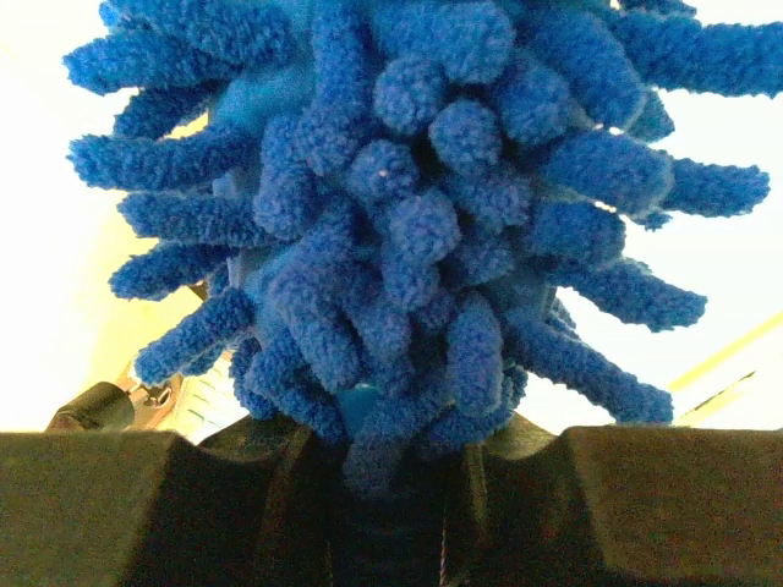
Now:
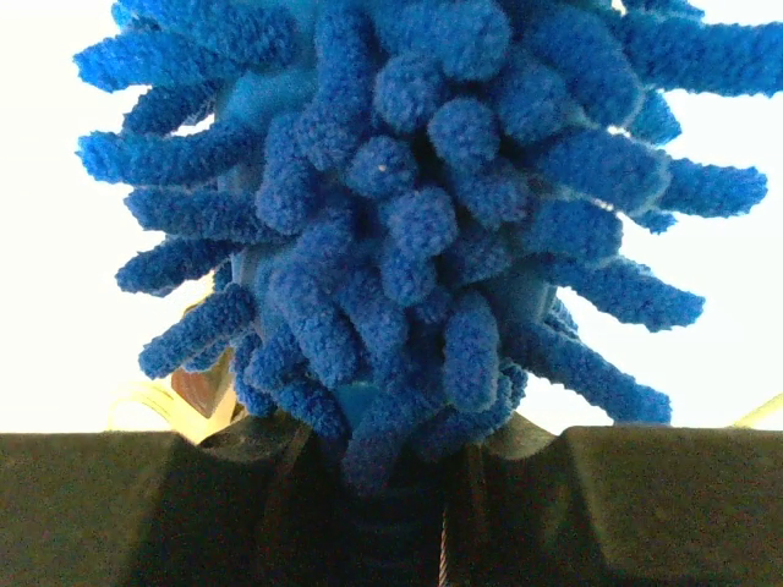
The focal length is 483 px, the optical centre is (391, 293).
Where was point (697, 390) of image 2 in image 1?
hidden
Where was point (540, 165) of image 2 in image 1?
on the gripper
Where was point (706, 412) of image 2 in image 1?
hidden
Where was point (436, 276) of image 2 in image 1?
on the gripper
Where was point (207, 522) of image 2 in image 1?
on the gripper
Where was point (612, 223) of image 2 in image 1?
on the gripper
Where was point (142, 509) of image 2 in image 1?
on the gripper
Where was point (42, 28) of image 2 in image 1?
out of view
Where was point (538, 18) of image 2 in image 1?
on the gripper
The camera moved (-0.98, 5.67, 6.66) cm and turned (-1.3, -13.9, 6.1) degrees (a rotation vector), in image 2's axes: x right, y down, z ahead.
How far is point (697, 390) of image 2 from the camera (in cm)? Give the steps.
In image 1: hidden, so can't triangulate
Depth by eye: about 18.2 cm
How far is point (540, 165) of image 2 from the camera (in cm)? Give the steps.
In image 1: it moves with the camera, so can't triangulate
Depth by eye: about 6.4 cm
